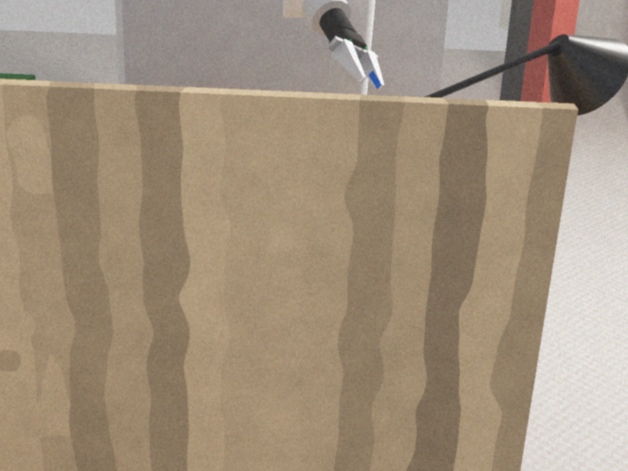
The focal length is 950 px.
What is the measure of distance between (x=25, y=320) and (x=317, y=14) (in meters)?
0.62

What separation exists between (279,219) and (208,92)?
161mm

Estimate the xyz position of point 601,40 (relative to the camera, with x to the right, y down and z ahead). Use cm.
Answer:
(44.6, -30.3, 147.0)

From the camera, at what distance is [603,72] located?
4.736 feet

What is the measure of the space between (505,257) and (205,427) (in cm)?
42.1

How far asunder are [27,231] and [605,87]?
887 mm

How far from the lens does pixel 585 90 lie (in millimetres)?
1455

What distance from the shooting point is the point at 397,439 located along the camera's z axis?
3.825 ft

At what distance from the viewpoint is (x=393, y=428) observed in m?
1.16

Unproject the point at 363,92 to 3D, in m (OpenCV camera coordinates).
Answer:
(0.083, -0.240, 1.588)

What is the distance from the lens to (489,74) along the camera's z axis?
4.646 ft

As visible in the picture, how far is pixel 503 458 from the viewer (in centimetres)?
117.4

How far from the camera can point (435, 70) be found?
7.135 feet

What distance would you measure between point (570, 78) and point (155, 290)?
74.8cm

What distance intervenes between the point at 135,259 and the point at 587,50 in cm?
78.6

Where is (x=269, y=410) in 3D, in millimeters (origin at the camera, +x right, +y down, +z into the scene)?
(-55, 213, 1153)

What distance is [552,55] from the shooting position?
1.45m

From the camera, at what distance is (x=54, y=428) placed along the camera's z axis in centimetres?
117.3
